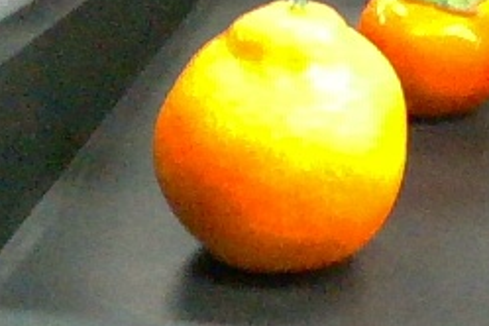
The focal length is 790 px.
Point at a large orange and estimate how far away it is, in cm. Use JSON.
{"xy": [281, 124], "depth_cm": 24.6}
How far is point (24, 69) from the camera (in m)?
0.316
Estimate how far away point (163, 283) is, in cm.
28.6
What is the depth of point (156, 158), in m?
0.279
